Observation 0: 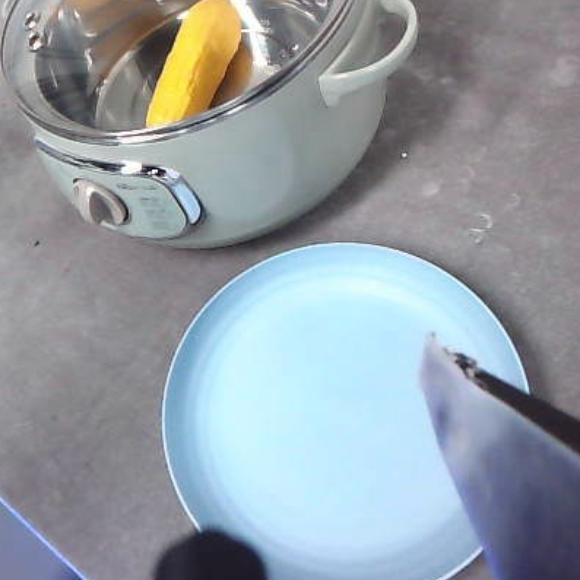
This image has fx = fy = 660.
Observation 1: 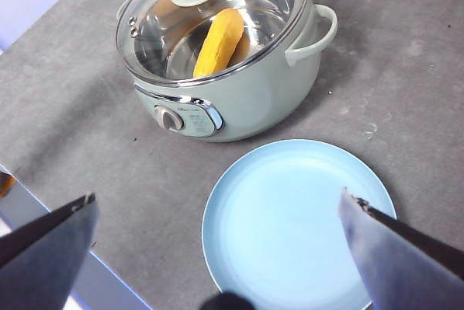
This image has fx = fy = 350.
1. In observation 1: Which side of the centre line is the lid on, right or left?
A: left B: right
A
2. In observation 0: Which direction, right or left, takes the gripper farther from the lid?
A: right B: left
A
